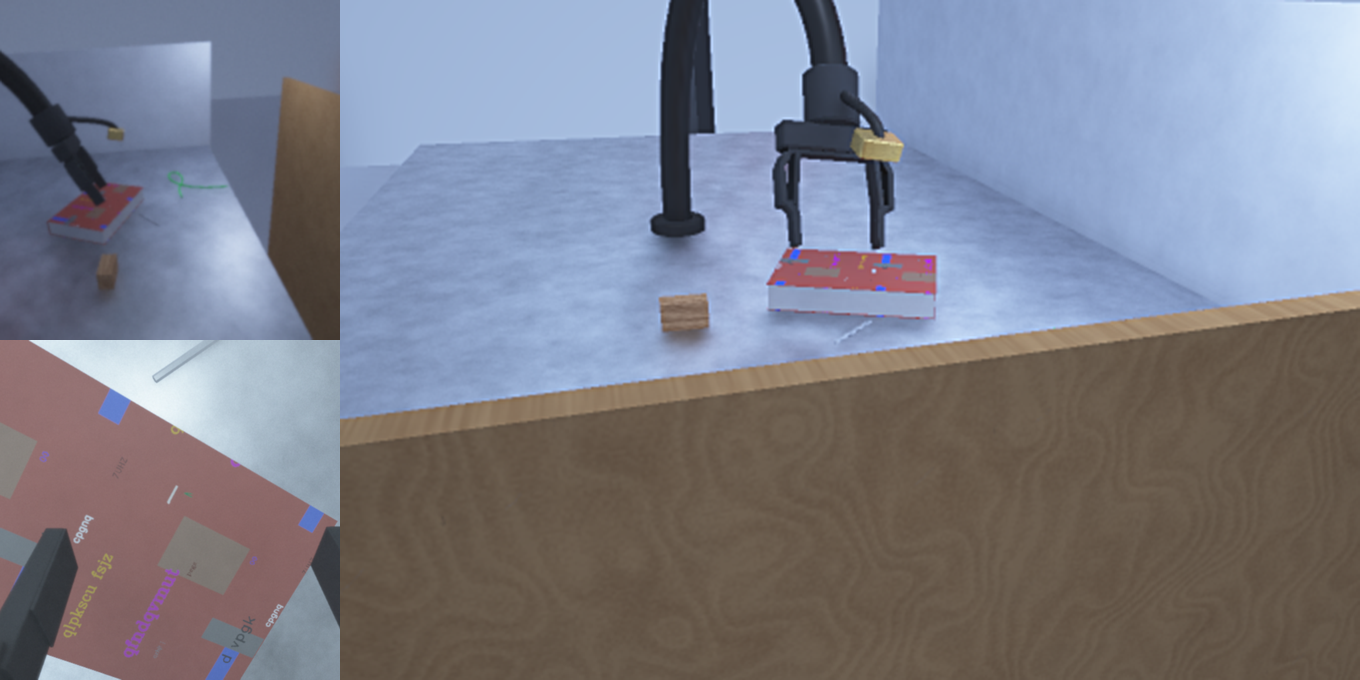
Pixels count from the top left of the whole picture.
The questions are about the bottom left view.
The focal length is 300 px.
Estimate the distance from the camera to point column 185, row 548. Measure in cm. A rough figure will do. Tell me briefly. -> 17 centimetres or so.
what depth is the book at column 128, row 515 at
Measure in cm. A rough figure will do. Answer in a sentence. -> It's about 16 centimetres away.
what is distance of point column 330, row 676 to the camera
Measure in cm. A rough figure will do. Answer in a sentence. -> Its depth is about 25 centimetres.
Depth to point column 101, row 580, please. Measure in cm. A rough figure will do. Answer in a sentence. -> It's 17 centimetres away.
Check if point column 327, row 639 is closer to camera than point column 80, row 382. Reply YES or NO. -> NO
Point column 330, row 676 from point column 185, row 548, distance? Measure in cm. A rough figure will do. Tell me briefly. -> About 19 centimetres, straight-line.
